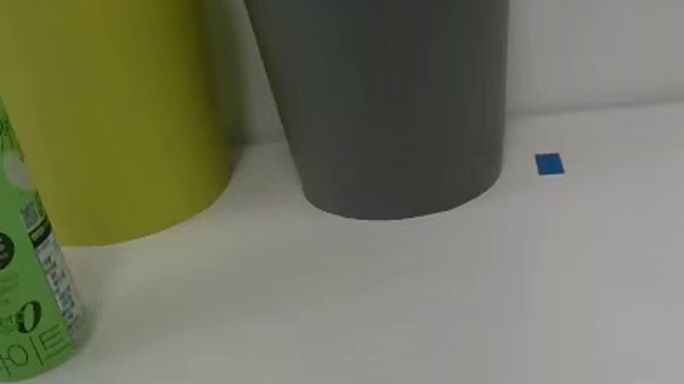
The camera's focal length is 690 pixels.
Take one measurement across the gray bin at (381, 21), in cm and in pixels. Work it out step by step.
Real span ≈ 16.3 cm
Edges: (262, 54), (507, 17)
Apparent span = sqrt((507 - 262)^2 + (54 - 17)^2) = 248 px
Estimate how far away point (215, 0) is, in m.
0.58
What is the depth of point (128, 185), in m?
0.48
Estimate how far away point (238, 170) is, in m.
0.59
